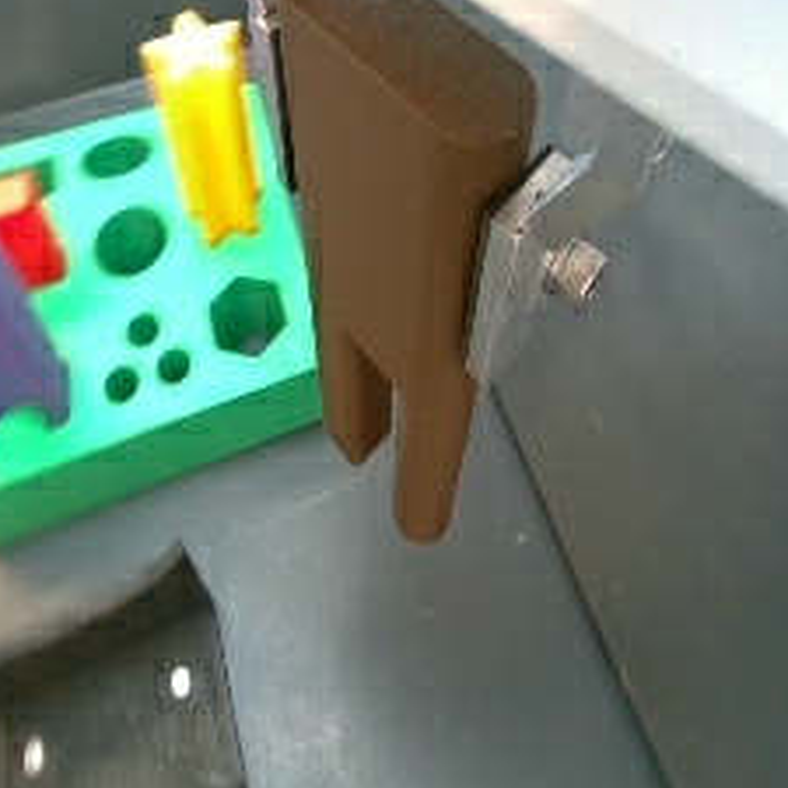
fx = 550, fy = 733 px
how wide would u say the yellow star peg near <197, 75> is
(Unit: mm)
Somewhere near 48 mm.
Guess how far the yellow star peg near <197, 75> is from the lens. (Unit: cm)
Looks like 31 cm.
